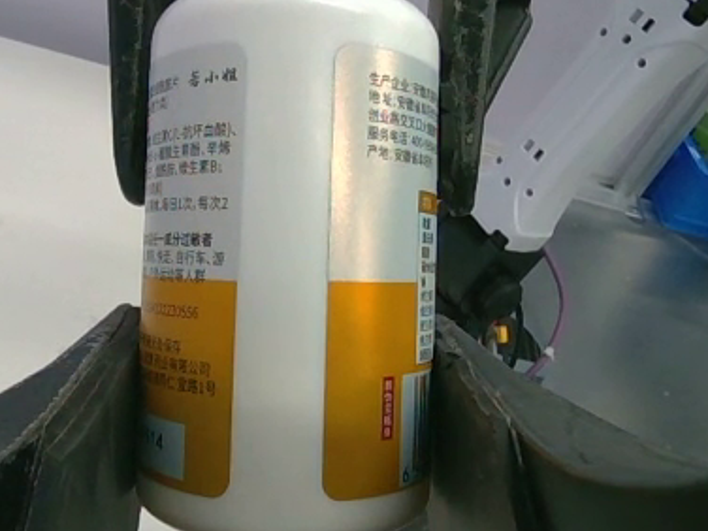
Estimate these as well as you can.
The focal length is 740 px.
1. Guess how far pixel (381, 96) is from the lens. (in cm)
Along the camera's viewing axis, pixel (381, 96) is 10.8 cm out.
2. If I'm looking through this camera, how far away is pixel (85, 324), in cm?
In this image, the depth of pixel (85, 324) is roughly 56.1 cm.
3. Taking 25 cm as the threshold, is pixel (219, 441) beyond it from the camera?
nope
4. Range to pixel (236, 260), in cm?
From where the picture was taken, pixel (236, 260) is about 10.5 cm away.
